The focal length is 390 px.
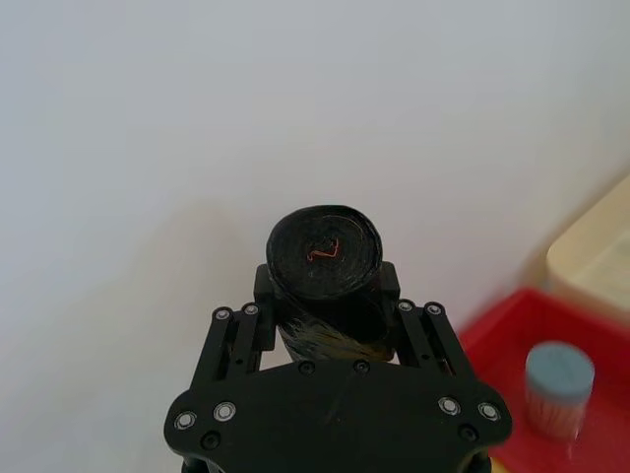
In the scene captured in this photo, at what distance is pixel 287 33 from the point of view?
220 mm

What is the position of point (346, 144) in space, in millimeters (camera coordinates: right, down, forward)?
(22, -63, 263)

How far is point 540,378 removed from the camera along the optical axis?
12.93 inches

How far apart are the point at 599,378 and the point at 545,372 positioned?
0.351 feet

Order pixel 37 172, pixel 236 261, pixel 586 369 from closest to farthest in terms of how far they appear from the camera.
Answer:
1. pixel 37 172
2. pixel 236 261
3. pixel 586 369

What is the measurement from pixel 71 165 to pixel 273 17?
131 mm

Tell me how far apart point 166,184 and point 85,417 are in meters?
0.135

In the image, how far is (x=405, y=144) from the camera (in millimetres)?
295

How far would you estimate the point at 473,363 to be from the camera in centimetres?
40.5

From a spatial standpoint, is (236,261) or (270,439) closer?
(270,439)

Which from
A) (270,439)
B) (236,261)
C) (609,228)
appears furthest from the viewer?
(609,228)

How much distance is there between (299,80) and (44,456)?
9.91 inches

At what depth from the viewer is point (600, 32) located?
1.453ft

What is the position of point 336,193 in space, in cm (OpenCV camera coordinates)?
(1.5, -3.1, 27.0)

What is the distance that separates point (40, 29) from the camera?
0.160 meters

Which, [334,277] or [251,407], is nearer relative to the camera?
[251,407]

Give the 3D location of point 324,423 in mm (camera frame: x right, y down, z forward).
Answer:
(3, 46, 96)

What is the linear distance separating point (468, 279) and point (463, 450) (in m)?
0.332

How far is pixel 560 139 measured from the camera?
0.436 m

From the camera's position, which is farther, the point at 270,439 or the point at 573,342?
the point at 573,342

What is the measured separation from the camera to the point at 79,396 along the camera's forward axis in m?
0.205

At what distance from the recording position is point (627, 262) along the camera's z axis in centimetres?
48.9

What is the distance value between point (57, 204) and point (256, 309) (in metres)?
0.109
